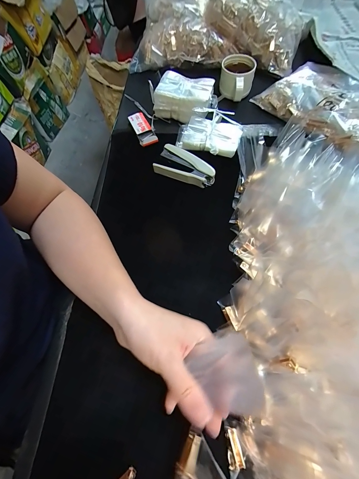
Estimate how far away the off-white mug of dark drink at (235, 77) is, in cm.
45.5
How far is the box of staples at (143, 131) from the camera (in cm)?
42.6
